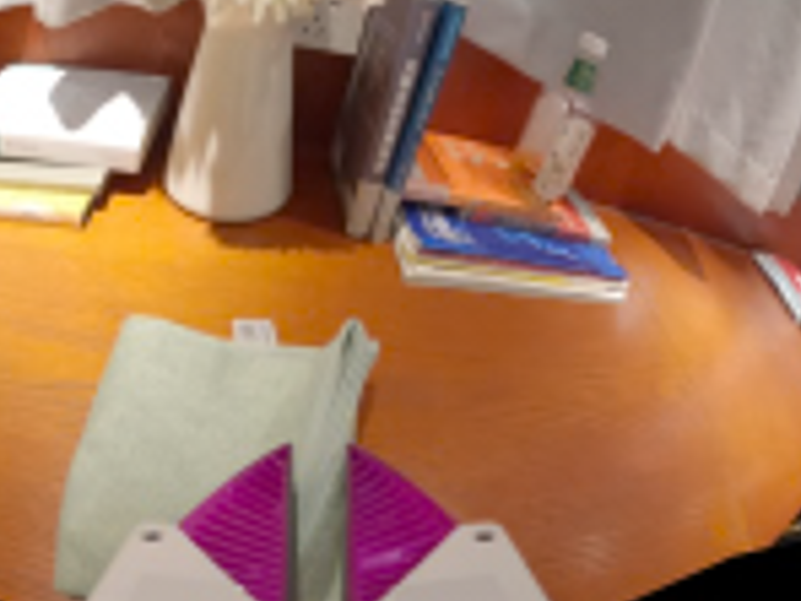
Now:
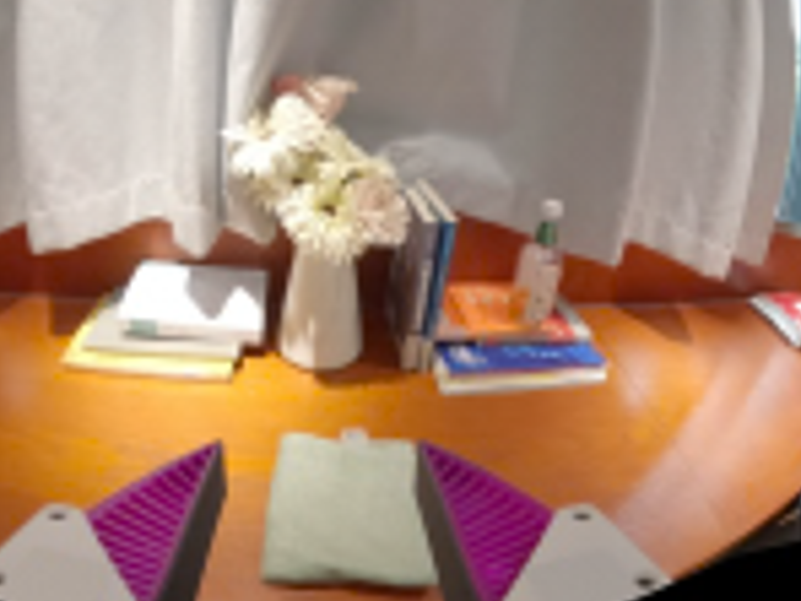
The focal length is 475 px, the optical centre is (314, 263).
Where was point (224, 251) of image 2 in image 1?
[116, 49]
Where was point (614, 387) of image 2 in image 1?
[631, 313]
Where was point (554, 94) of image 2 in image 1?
out of view
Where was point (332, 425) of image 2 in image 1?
[221, 310]
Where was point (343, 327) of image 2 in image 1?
[262, 156]
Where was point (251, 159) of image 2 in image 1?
out of view
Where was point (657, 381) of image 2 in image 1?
[678, 319]
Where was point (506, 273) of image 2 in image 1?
[505, 135]
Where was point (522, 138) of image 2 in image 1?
out of view
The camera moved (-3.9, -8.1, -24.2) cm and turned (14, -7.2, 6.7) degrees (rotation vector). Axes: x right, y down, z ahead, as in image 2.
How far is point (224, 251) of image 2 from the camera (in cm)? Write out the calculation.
In image 1: (116, 49)
Lens distortion: too large to triangulate
Depth by eye ≈ 80.5 cm
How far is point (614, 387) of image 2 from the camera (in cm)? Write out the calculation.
In image 1: (631, 313)
Lens distortion: too large to triangulate
Depth by eye ≈ 64.1 cm
